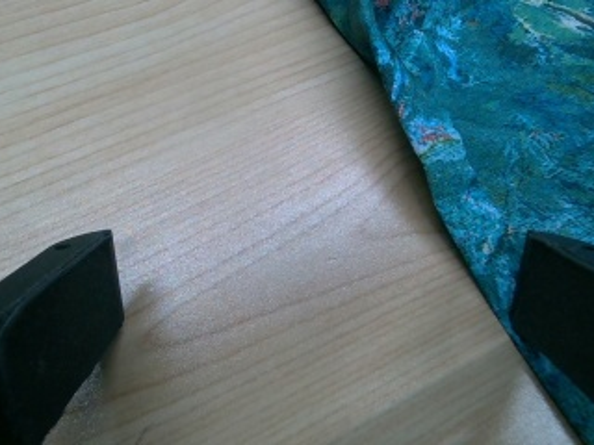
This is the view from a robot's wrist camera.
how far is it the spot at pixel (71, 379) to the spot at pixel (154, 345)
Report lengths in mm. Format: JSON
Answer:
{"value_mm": 26}
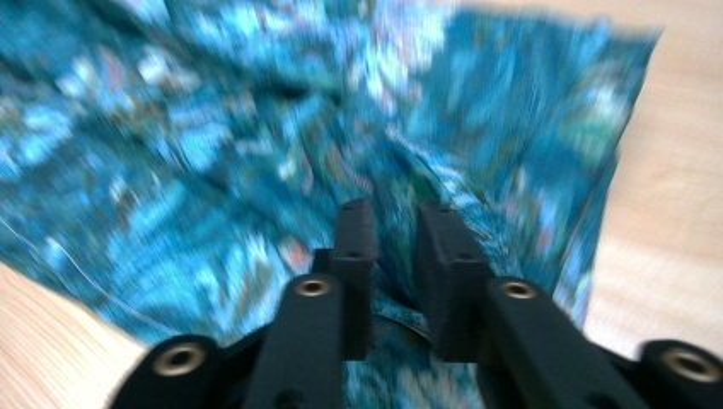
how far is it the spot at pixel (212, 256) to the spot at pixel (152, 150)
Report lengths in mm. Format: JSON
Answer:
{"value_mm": 74}
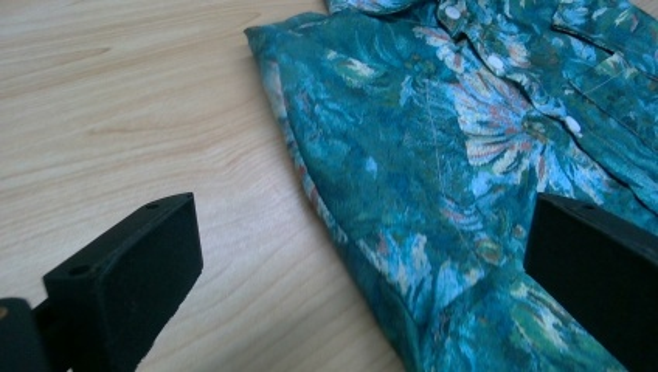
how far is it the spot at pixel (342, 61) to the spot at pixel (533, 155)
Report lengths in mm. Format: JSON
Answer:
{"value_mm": 128}
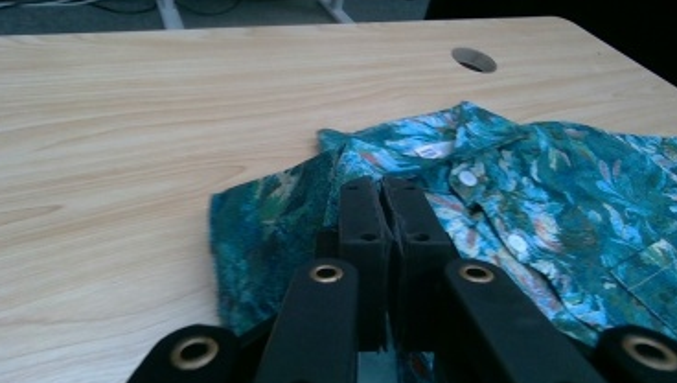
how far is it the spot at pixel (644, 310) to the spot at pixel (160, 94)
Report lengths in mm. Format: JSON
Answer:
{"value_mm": 337}
